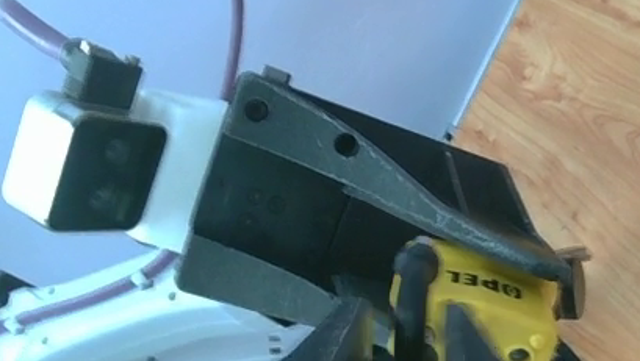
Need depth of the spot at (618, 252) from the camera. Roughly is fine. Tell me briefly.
Maybe 50cm.
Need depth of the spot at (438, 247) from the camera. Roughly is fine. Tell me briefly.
Maybe 20cm.
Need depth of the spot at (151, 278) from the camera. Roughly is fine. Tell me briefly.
Maybe 42cm.
